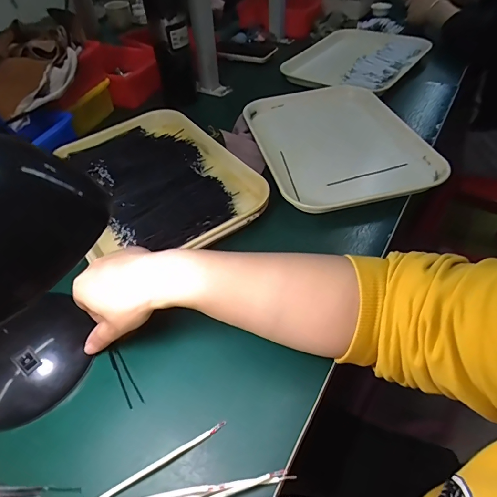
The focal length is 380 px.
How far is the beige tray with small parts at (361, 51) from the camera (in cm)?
81.2
